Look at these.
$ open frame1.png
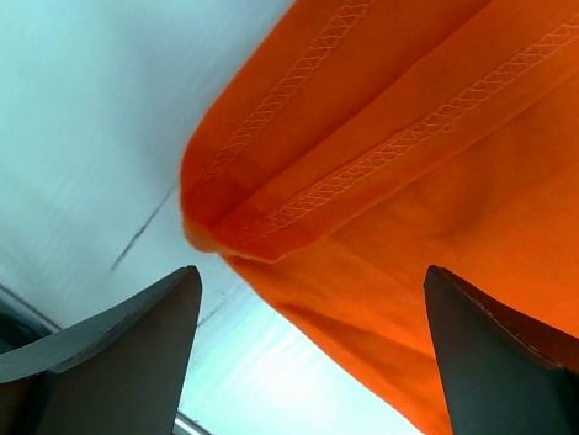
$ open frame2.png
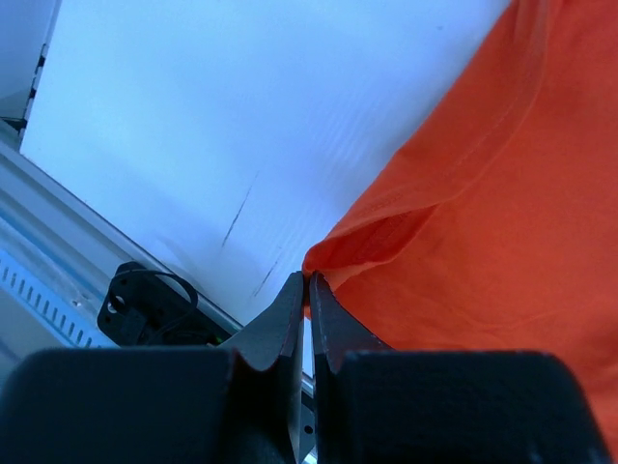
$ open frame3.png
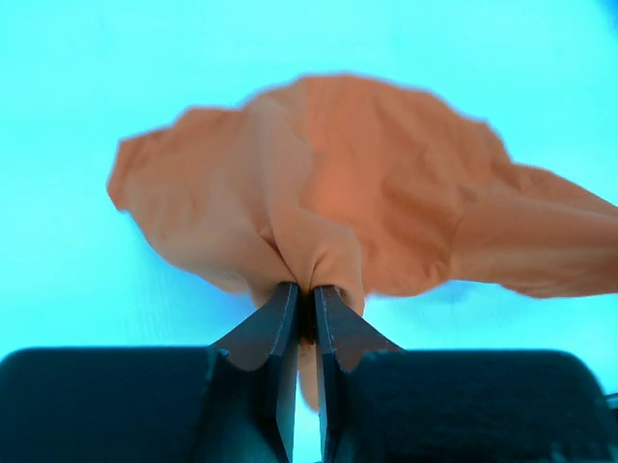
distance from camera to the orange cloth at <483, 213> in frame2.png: 210 millimetres
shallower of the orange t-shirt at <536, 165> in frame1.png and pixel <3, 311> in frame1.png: the orange t-shirt at <536, 165> in frame1.png
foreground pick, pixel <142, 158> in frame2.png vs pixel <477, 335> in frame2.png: pixel <477, 335> in frame2.png
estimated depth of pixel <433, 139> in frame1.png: 140 millimetres
